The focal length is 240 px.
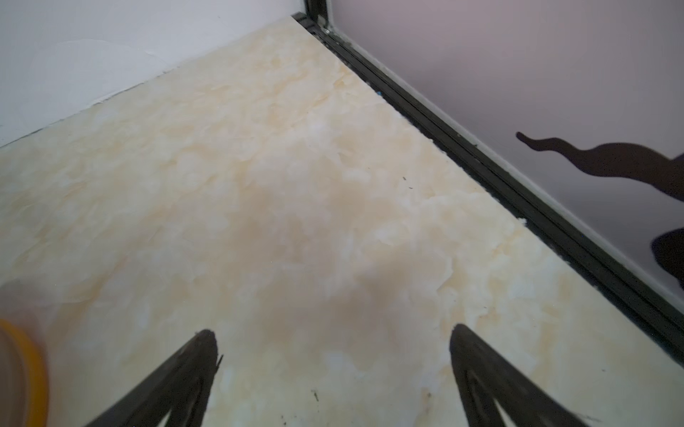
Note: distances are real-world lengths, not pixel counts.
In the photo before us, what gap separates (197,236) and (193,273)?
3.2cm

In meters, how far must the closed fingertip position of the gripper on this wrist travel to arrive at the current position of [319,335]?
0.08

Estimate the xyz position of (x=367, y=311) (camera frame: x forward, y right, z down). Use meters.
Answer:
(0.168, 0.024, 0.070)

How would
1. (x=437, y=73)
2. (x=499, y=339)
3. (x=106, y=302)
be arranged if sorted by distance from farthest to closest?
1. (x=437, y=73)
2. (x=106, y=302)
3. (x=499, y=339)

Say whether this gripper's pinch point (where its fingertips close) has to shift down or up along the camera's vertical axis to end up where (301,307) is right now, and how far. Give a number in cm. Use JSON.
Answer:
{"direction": "down", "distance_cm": 1.9}

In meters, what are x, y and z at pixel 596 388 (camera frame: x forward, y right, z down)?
(0.135, 0.149, 0.097)

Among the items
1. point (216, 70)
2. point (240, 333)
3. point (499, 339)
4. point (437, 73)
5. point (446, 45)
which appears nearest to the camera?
point (499, 339)

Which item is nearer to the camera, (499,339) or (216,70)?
(499,339)

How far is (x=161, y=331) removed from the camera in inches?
7.04

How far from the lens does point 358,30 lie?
37.5cm

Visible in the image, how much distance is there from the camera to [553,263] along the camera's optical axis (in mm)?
169

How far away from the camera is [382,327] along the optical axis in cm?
16.3

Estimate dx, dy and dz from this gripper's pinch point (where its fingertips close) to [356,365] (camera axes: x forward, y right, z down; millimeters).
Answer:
(59, 14, 46)

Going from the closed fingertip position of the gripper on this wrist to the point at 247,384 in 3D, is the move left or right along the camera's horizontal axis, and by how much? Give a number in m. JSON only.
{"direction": "left", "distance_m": 0.057}

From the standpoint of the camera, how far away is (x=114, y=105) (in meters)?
0.33

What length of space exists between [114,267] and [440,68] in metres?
0.38

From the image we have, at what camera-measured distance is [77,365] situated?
17.4 cm

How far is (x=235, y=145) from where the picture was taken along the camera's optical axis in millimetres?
262

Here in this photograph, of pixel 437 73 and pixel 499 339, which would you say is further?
pixel 437 73

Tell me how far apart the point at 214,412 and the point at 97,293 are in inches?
5.55

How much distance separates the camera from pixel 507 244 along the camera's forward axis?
17.9cm

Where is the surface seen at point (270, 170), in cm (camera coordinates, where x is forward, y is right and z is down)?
(24.0, -6.2, -3.3)

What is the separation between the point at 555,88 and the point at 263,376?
299 millimetres

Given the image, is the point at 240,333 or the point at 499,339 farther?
the point at 240,333

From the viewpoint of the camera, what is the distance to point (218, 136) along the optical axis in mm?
272

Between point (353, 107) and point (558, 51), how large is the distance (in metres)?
0.17

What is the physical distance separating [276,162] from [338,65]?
15.6 centimetres
